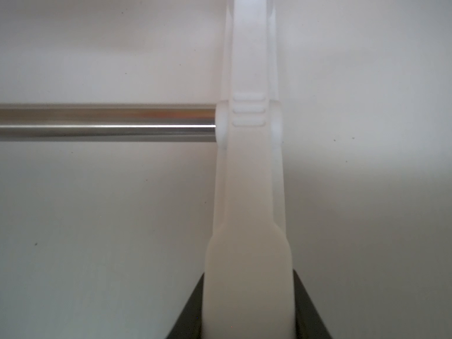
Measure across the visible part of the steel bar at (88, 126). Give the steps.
Physical size: about 2.4 cm
Edge pixels: (88, 105), (88, 141)
Apparent size = 141 - 105 = 36 px
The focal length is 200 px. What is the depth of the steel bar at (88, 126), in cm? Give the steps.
Distance from the camera = focal length * physical size / apparent size = 200 * 2.4 / 36 = 13.3 cm
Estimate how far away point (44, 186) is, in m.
0.123
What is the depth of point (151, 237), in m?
0.113
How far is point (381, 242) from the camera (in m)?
0.111
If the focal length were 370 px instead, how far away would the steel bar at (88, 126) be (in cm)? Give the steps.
Distance from the camera = focal length * physical size / apparent size = 370 * 2.4 / 36 = 24.7 cm
